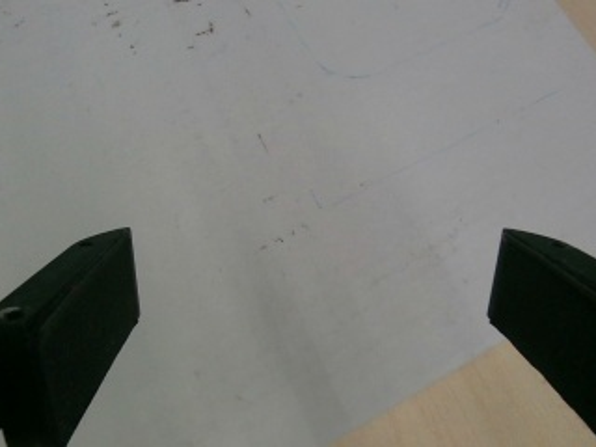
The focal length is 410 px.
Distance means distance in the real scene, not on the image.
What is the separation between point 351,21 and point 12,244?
0.278m

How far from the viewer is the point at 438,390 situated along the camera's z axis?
241mm

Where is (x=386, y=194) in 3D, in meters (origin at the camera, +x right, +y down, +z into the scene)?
(0.058, -0.019, 0.270)

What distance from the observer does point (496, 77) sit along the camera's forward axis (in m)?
0.304

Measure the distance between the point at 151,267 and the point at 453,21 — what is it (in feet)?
0.935

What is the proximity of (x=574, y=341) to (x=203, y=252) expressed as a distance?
202 mm

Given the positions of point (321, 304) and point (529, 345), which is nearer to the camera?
point (529, 345)

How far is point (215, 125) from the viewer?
0.885 feet

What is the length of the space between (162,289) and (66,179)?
9.6 centimetres

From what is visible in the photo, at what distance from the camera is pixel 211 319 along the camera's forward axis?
236 mm

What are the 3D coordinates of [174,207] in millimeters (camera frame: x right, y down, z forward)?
(-78, -10, 252)

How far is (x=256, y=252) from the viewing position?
250mm

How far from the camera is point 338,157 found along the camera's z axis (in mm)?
273

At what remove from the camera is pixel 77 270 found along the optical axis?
0.074 meters

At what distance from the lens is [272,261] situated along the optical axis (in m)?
0.249

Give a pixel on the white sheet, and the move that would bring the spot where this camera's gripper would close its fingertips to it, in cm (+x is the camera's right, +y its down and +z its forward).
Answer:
[272,168], offset (-1.9, -4.3, 15.3)

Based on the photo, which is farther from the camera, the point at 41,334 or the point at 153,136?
the point at 153,136

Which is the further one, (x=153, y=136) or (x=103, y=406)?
(x=153, y=136)
